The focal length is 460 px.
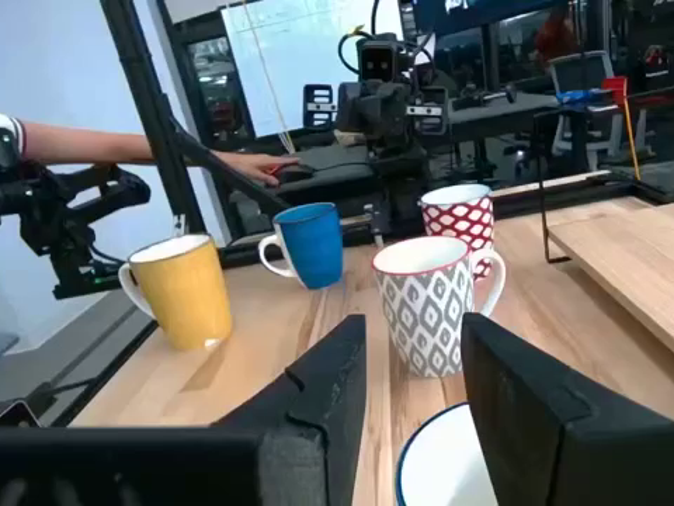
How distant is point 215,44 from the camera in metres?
3.31

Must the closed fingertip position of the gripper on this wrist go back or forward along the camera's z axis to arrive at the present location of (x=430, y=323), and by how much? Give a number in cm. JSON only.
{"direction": "forward", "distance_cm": 25.5}

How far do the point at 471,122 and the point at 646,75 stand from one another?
5.198ft

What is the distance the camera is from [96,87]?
295.6 centimetres

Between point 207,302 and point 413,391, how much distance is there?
0.883 feet

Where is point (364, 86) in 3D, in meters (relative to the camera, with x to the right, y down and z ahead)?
(0.035, -0.204, 0.559)

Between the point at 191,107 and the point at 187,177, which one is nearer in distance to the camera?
the point at 187,177

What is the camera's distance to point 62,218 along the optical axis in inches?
31.67

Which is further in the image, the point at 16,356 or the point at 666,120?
the point at 16,356

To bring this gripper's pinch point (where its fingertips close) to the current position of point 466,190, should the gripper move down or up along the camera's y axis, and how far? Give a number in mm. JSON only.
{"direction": "up", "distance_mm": 93}

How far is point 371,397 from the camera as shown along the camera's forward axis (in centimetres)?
38.7

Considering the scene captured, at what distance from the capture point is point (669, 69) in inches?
75.51

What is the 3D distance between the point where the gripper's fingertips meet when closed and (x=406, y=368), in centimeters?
32.1

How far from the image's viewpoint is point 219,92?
11.259ft

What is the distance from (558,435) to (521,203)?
0.75 m

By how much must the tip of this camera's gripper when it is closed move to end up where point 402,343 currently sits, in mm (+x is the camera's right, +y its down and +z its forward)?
(37, 58, 279)

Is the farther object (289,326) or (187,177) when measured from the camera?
(187,177)

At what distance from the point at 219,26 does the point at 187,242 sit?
10.399ft

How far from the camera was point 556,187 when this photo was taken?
0.76 metres

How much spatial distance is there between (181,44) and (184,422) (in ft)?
11.58

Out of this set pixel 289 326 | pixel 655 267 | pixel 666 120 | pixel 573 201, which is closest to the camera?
pixel 655 267

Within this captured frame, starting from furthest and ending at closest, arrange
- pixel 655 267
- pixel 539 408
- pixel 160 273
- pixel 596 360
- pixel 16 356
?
pixel 16 356 > pixel 160 273 > pixel 655 267 > pixel 596 360 > pixel 539 408

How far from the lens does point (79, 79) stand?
2.87 m

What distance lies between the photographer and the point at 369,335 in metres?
0.48

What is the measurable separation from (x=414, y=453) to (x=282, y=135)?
304.1cm

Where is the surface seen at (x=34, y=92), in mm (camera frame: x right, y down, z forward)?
(-1681, -897, 2673)

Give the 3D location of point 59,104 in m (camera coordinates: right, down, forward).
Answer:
(-1.610, -0.864, 2.784)
